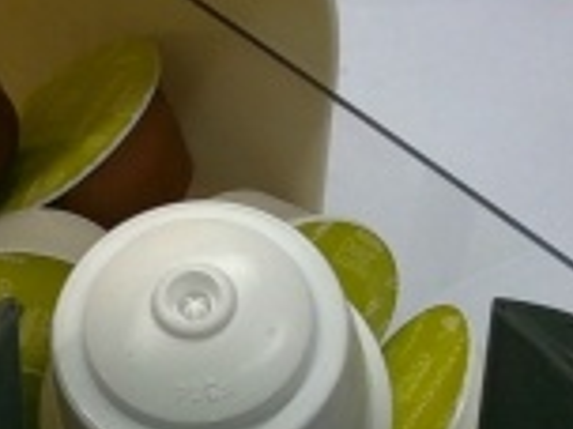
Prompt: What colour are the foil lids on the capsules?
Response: Yellow-green

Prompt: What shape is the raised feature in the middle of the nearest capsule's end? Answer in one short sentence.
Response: It is a round ring with a small star-like mark inside.

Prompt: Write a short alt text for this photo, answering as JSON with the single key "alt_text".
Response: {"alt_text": "Close-up of several coffee capsules piled together, seen between the dark tips of a gripper"}

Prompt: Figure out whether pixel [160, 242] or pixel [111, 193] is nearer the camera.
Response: pixel [160, 242]

